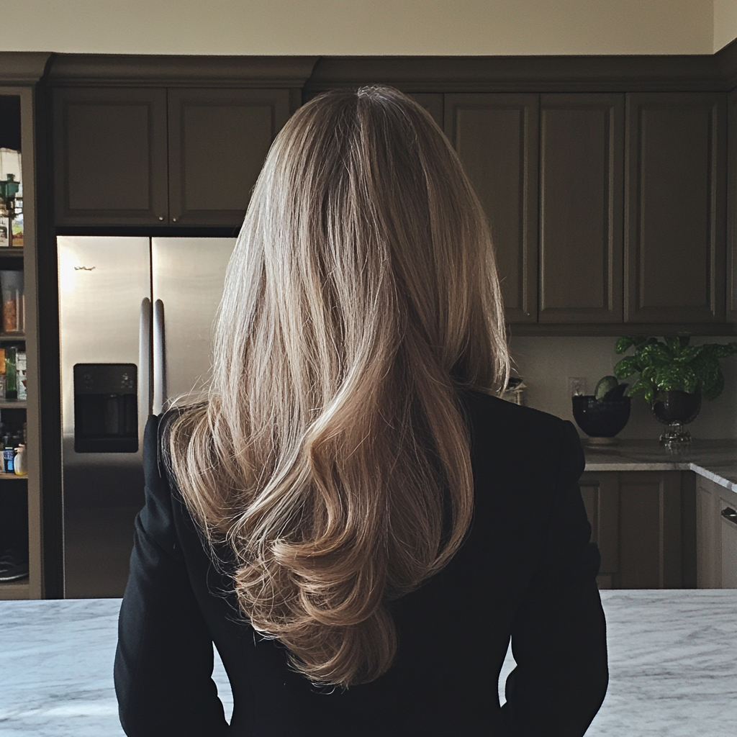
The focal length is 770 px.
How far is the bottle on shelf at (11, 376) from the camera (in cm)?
318.4
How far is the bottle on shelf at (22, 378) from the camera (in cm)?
312.7
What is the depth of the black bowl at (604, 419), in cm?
332.2
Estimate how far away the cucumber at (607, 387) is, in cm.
330.5
